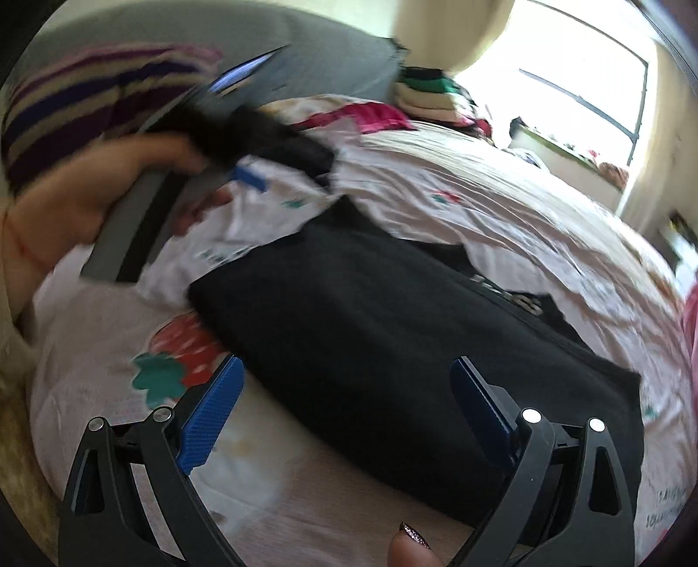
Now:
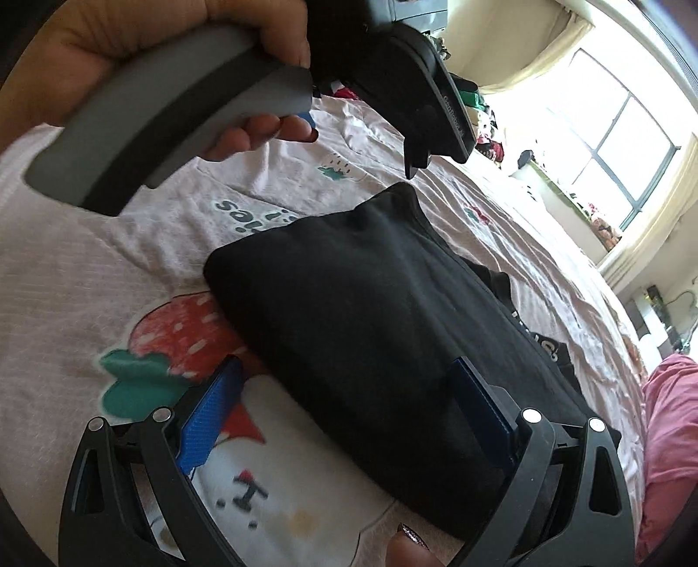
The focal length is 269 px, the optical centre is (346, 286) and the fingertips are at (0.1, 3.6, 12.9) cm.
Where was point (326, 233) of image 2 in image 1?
[272, 257]
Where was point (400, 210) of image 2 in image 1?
[341, 219]
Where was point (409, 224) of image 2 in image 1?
[352, 228]
